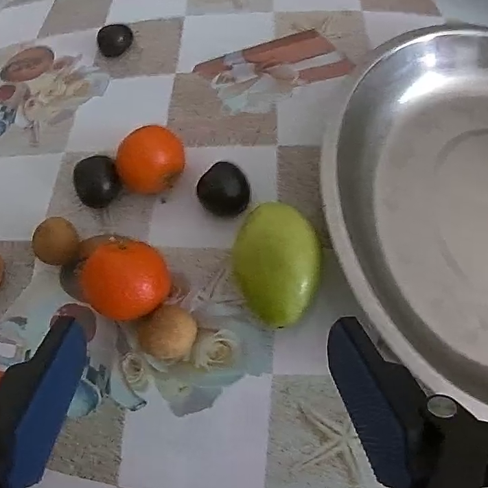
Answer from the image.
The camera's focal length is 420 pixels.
| est. distance the green mango at column 275, row 251 to the small brown fruit at column 54, row 239 | 11.0 cm. |
| the small brown fruit at column 54, row 239 or the green mango at column 275, row 251 in front | The green mango. |
| est. length of the green mango at column 275, row 251 | 5.2 cm. |
